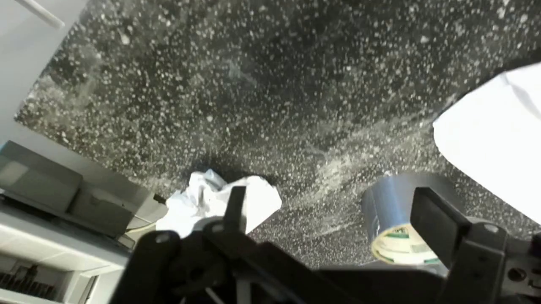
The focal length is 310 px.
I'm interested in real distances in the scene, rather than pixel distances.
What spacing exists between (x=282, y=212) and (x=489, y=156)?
18.3cm

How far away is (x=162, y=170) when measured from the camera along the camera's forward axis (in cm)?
27.1

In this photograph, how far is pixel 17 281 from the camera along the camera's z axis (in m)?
0.505

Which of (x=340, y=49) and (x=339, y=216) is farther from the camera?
(x=339, y=216)

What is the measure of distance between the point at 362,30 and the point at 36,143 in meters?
0.470

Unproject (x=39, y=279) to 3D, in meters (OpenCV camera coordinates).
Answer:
(-0.395, 0.216, 0.528)

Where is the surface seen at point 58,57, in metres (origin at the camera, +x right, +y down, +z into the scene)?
(-0.132, -0.059, 0.191)

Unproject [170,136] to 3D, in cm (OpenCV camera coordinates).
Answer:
(-7.8, -1.3, 23.9)

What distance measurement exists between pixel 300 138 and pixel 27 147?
410 mm

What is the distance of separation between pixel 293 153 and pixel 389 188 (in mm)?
85

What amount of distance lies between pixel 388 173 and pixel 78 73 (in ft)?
0.786

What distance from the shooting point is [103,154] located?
0.259 metres

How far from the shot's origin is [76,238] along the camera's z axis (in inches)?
9.81

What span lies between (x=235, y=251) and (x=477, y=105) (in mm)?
176

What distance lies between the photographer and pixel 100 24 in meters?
0.174

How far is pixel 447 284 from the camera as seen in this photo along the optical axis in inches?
3.04

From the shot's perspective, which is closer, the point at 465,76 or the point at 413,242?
the point at 465,76

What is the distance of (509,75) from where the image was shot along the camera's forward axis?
0.577 ft

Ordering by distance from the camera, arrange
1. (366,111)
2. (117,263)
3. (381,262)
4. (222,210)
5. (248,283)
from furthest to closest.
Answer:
(381,262), (117,263), (222,210), (366,111), (248,283)

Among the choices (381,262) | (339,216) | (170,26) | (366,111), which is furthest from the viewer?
(381,262)

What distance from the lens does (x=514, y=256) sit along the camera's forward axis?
10.9 centimetres

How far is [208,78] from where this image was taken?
0.197 metres
